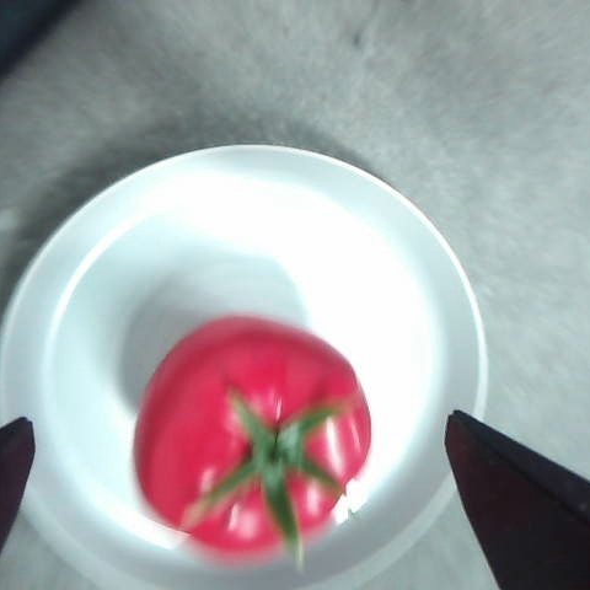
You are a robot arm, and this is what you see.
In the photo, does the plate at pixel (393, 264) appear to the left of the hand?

no

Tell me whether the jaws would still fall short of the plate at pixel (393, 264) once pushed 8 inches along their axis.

no

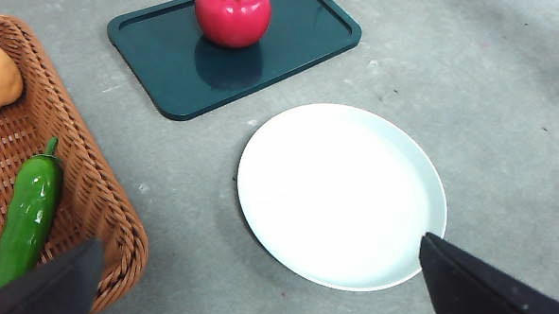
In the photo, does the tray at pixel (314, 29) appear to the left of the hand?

no

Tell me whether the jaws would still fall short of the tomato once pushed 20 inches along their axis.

no

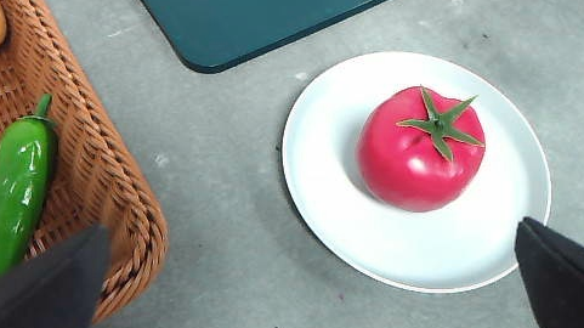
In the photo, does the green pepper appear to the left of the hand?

yes

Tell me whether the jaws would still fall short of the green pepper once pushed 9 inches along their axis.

no

